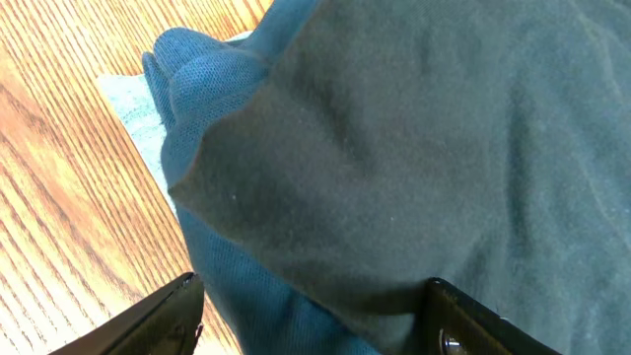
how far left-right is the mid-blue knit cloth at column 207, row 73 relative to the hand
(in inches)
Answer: 1.4 to the left
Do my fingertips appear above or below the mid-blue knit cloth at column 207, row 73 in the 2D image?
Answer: below
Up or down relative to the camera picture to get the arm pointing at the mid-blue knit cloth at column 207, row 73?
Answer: up
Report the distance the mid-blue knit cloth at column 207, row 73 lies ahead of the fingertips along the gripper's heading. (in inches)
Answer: 1.7
